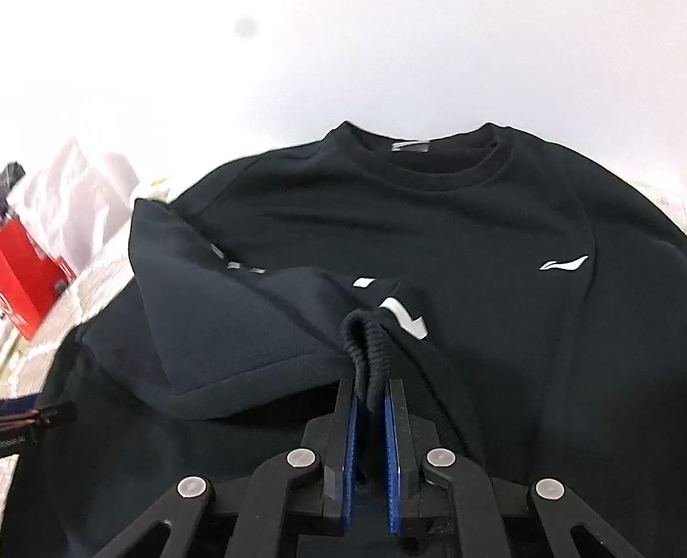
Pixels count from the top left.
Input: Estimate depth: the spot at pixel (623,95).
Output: That's 22.8 cm.
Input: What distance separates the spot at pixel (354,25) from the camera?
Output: Close to 28.0 cm.
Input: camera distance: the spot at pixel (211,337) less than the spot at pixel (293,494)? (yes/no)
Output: No
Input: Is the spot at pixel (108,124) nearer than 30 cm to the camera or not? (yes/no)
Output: No
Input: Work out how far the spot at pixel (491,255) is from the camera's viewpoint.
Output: About 26.0 cm from the camera.
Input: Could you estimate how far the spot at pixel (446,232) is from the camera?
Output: Looks like 28.8 cm.
